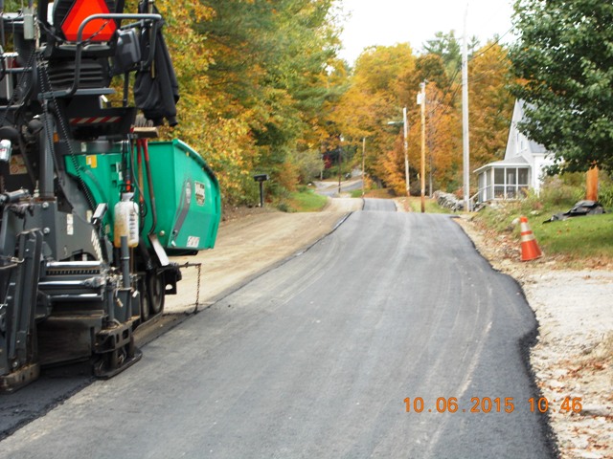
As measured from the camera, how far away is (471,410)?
588 centimetres

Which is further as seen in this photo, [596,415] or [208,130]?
[208,130]

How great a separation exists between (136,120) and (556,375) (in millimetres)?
5009

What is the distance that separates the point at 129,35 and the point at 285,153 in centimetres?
3339

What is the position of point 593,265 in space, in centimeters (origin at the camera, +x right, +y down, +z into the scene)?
(573, 72, 1482)

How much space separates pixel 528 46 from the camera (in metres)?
16.8

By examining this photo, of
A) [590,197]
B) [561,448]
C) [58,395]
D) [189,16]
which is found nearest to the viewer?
[561,448]

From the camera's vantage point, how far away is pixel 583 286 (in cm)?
1212

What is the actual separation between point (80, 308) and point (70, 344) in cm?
66

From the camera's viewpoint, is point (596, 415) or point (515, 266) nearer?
point (596, 415)

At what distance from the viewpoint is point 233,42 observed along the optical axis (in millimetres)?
24312

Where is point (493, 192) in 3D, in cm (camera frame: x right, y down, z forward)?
(1271, -250, 5031)

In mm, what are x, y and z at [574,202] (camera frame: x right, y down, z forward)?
(9794, -999, 27125)

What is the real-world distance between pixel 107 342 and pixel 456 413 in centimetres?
318

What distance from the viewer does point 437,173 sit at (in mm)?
68500

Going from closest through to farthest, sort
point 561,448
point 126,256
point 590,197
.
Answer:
point 561,448 → point 126,256 → point 590,197

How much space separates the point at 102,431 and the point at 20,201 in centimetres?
218

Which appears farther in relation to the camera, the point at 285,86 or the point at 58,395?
the point at 285,86

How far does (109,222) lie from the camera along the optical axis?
785cm

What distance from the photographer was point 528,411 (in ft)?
19.2

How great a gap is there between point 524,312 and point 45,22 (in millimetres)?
7018

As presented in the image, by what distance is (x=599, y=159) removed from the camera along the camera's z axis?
637 inches

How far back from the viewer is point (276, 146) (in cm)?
3697
